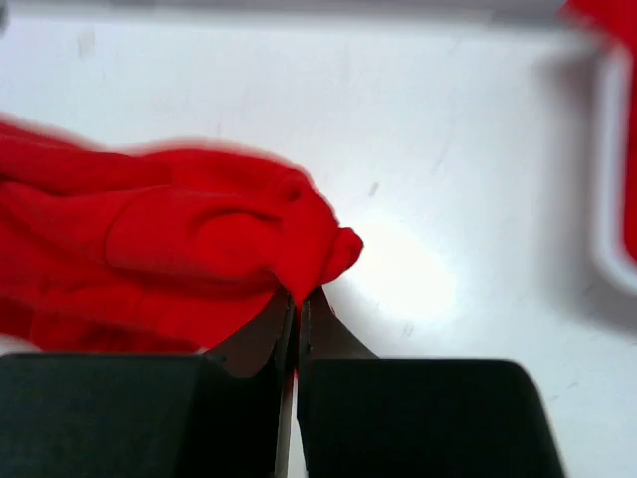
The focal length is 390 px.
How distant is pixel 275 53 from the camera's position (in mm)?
520

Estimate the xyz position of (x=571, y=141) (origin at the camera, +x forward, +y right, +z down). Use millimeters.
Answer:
(428, 281, -114)

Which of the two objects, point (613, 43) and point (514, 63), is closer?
point (613, 43)

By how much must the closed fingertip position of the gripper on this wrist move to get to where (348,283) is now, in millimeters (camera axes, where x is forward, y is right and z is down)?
(272, 39, 25)

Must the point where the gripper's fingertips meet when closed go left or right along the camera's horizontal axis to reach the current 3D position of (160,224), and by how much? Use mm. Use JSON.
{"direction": "left", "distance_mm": 59}

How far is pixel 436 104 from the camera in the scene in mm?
465

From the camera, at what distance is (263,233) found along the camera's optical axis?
15.1cm

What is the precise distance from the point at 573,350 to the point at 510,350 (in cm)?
5.9

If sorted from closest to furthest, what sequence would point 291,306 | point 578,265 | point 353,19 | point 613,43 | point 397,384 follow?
point 397,384, point 291,306, point 613,43, point 578,265, point 353,19

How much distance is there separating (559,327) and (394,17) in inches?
16.54

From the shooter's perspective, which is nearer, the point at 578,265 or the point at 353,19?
the point at 578,265

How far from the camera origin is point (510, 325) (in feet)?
1.27

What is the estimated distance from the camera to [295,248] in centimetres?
13.9

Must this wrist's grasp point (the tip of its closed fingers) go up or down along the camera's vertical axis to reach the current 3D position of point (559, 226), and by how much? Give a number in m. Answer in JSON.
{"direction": "up", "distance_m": 0.036}

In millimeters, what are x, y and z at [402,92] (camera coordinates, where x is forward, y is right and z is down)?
(476, 103, -187)

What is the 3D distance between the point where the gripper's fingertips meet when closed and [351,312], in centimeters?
27.3

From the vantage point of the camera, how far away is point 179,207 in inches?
6.33

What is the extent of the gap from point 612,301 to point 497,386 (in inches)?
17.49

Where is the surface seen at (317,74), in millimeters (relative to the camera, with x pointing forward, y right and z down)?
(500, -2, -220)

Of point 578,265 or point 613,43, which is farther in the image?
point 578,265

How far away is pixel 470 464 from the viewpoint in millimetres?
29

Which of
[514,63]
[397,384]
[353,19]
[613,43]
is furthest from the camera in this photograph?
[353,19]

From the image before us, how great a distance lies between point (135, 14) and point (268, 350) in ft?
2.20

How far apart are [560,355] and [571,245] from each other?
0.11m

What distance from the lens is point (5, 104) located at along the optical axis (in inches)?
22.30

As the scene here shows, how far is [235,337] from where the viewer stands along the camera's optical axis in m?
0.09

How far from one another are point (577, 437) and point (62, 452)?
444mm
